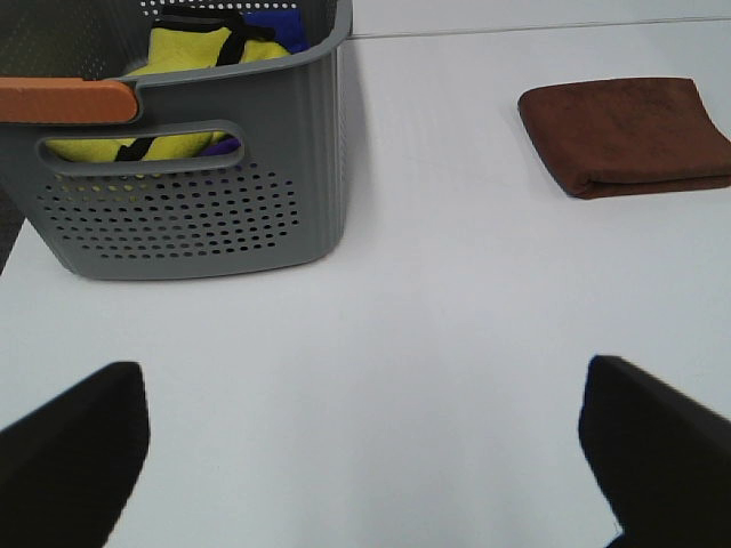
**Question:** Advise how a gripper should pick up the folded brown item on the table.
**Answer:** Pinch the layers together at the folded edge and lift slowly so it stays folded.

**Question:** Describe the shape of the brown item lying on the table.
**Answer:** It is a flat, slightly skewed rectangle with rounded corners.

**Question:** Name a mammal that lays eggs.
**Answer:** The platypus is a mammal that lays eggs.

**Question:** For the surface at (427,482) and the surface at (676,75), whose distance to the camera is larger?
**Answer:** the surface at (676,75)

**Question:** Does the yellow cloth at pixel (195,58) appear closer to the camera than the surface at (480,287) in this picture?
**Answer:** nope

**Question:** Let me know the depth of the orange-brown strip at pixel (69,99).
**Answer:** 288 millimetres

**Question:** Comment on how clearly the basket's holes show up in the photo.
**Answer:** They are sharp enough that the individual holes are easy to make out.

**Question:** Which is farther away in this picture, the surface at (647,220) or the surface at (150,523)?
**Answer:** the surface at (647,220)

